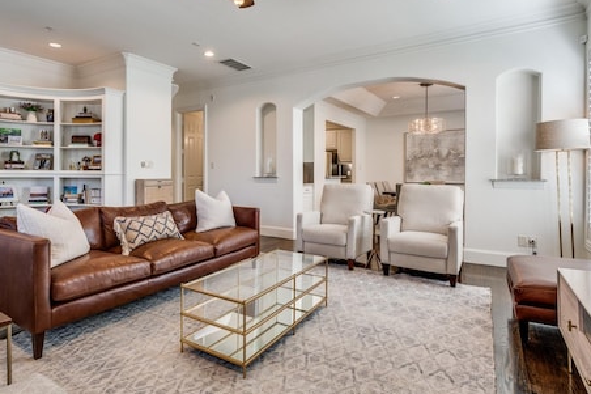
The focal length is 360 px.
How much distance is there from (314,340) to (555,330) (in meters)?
1.71

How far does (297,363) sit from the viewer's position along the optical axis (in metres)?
2.17

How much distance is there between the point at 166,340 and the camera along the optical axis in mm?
2349

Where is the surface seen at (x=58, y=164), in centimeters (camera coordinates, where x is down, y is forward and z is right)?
(-48, 494, -348)

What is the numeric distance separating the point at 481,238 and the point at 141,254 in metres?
3.86

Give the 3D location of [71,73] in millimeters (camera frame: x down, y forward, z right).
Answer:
(-2053, 5568, -3748)

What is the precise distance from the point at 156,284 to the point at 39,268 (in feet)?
2.99

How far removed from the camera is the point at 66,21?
12.6 feet

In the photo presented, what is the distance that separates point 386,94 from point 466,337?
657 cm

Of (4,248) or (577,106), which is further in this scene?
(577,106)

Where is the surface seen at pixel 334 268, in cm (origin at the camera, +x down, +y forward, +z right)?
(79, 413, 41)

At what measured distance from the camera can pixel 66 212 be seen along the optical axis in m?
2.74

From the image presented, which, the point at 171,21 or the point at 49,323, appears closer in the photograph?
the point at 49,323

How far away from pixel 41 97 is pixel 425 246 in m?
5.36

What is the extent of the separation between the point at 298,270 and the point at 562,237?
3.21 meters

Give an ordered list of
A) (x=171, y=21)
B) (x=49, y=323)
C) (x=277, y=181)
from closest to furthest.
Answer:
(x=49, y=323)
(x=171, y=21)
(x=277, y=181)

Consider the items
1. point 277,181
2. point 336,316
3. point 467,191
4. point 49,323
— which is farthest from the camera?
point 277,181

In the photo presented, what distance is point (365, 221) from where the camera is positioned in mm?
4374

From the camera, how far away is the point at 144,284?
2730 millimetres

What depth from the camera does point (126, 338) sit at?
237 centimetres

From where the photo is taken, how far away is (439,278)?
155 inches

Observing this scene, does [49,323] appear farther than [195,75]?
No

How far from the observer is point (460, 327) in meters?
2.74
